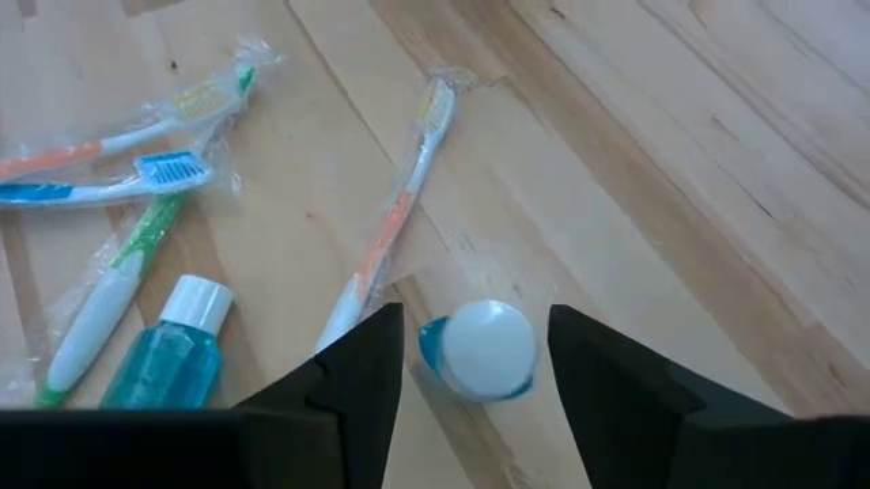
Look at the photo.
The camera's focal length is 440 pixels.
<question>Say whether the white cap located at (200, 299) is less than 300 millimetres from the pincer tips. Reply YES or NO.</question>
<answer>YES</answer>
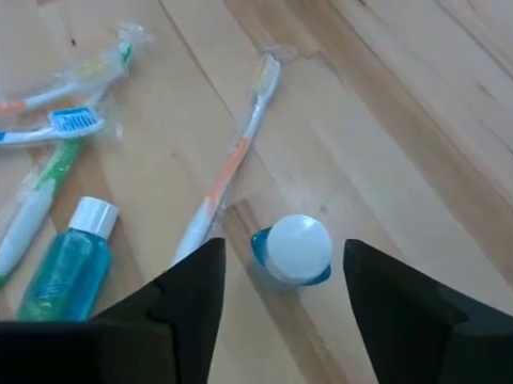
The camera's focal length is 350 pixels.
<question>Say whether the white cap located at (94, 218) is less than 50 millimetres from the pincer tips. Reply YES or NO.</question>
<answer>NO</answer>
